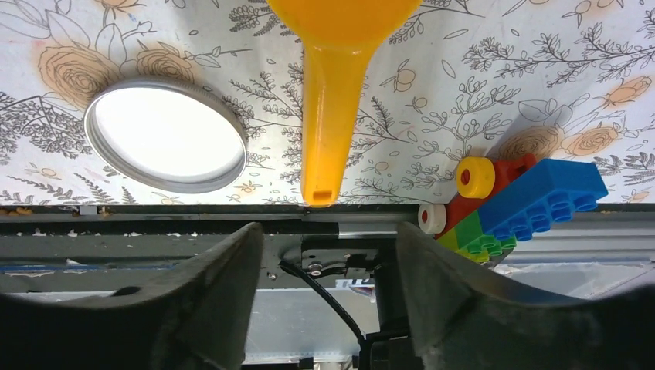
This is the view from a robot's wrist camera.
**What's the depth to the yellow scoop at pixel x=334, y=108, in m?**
0.146

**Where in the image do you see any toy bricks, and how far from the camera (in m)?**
x=533, y=196, 0.179 meters

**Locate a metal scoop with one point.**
Not in this picture.

